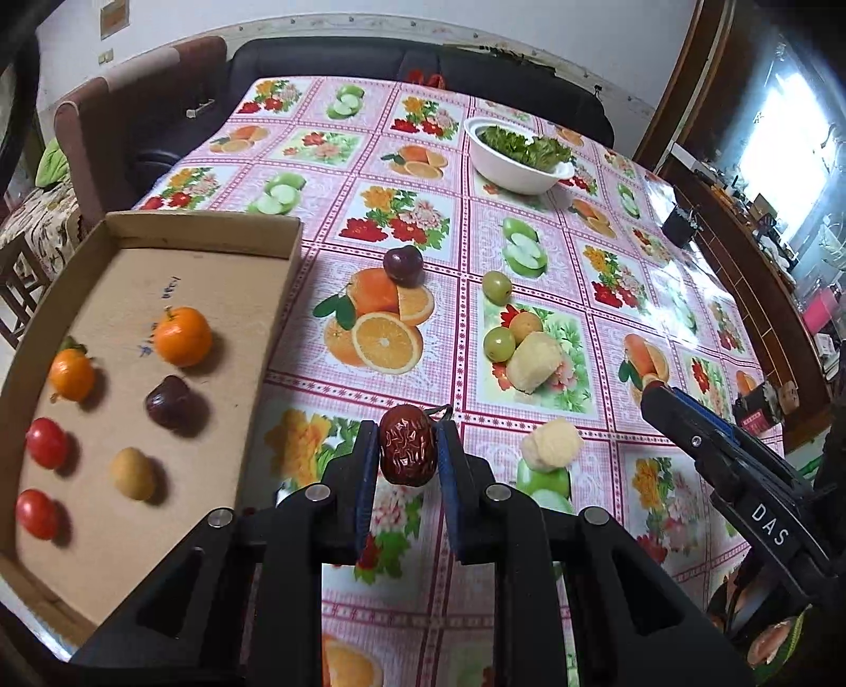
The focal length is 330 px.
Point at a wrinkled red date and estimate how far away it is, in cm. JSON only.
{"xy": [406, 452], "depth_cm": 11.3}
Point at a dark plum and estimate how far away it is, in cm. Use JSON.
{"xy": [168, 401], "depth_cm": 13.3}
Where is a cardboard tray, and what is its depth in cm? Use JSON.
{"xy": [276, 317], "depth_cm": 16.4}
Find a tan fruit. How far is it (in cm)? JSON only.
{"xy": [526, 326], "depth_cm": 21.4}
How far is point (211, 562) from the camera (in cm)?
5.0
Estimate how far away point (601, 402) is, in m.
0.214
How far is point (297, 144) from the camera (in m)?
0.340
